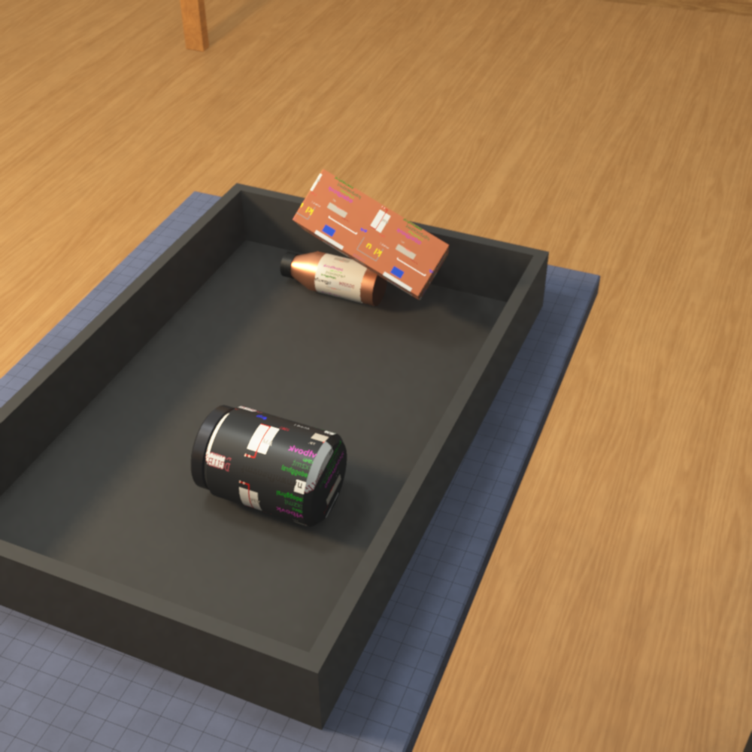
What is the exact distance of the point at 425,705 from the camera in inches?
33.06

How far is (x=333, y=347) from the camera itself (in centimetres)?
117.5

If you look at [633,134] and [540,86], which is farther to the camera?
[540,86]

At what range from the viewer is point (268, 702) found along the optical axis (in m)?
0.824

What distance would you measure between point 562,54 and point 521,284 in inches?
122.54

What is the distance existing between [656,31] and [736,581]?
2.752 meters

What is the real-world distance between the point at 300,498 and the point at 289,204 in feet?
1.574

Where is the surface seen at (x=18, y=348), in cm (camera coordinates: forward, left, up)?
(264.7, 89.4, 6.9)

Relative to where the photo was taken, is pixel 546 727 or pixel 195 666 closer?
pixel 195 666

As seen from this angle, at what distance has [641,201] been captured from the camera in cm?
317.3

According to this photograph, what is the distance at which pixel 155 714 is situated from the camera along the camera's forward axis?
2.716ft

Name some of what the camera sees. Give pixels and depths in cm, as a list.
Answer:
- bottle (335, 277): 121.7 cm

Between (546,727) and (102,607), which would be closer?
(102,607)

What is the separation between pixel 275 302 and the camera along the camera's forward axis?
4.071ft

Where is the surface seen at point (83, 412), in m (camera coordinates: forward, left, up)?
(1.095, 0.303, -0.038)

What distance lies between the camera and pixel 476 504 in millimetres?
996

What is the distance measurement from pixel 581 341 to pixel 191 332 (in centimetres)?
162.7

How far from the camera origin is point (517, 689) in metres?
1.888
